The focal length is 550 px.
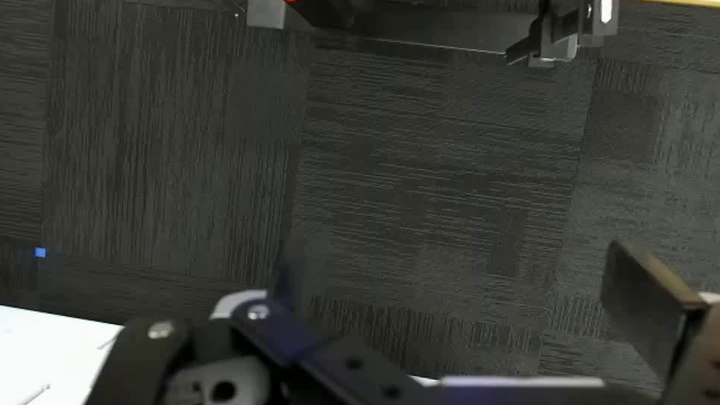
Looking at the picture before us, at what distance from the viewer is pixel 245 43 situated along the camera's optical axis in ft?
3.993

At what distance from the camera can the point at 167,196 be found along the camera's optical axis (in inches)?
50.38

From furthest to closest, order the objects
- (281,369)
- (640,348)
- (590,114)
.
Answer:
(590,114), (640,348), (281,369)

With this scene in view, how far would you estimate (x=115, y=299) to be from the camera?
1327 mm

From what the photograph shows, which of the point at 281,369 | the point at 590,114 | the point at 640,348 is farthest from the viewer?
the point at 590,114

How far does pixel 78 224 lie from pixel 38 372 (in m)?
0.416

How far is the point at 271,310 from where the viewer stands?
4.57 inches

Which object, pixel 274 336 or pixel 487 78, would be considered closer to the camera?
pixel 274 336

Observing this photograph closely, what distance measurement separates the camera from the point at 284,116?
1.234 metres

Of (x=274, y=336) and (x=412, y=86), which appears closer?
(x=274, y=336)

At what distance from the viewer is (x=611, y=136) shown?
1.190 m

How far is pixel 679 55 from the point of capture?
1.156 meters

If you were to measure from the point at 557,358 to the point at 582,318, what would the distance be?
11.2 centimetres

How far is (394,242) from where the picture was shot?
4.135ft

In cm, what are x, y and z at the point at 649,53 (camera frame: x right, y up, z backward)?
(60.5, 31.2, -116.0)

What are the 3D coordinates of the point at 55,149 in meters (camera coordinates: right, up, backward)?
(-0.713, 0.124, -1.284)

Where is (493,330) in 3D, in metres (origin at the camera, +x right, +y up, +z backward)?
(0.310, -0.297, -1.279)

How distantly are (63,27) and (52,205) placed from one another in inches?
16.23

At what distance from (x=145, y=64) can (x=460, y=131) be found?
72.4 cm

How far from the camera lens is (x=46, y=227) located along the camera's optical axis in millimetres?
1314

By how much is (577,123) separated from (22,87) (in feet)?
4.125

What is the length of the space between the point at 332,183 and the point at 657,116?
71.1 cm
